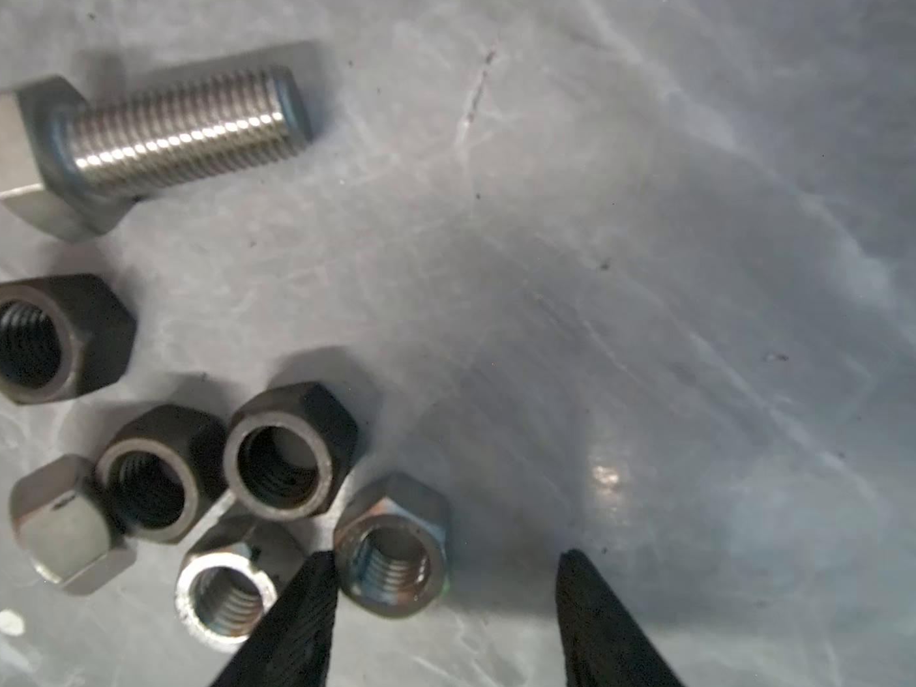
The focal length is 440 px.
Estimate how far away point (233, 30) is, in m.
0.086
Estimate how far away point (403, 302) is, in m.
0.093
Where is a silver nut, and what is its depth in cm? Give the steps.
Position in the image: (397, 519)
Opposite edges: (333, 543), (445, 546)
Apparent size = √((445 − 333)² + (546 − 543)²) = 112 px
True size ≈ 2.3 cm
Depth = focal length × true size / apparent size = 440 × 2.3 / 112 = 9.0 cm
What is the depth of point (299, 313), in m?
0.095
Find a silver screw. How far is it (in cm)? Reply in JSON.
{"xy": [71, 158], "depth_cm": 7.4}
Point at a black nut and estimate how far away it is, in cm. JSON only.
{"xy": [71, 323], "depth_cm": 8.4}
